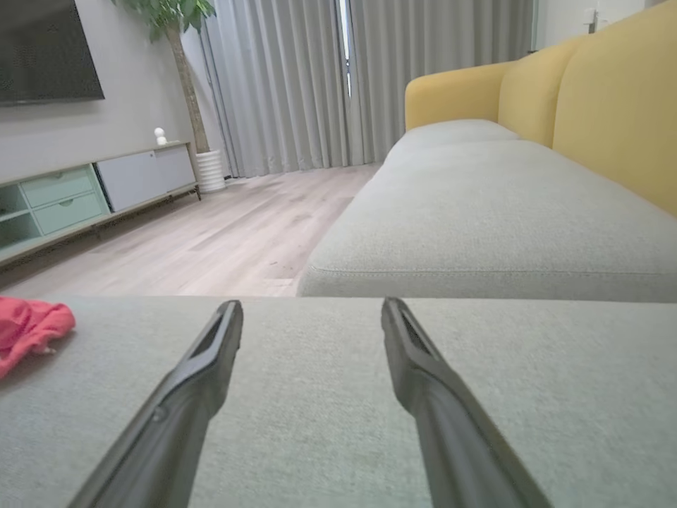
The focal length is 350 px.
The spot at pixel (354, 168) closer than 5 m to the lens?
yep
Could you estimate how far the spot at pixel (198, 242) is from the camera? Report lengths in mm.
1847 mm
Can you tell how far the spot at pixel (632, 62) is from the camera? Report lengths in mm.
768 mm
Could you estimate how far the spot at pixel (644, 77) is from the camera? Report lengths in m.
0.717 m
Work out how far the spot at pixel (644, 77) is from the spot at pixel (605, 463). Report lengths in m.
0.849 m
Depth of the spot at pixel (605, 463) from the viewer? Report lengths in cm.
15.4 cm
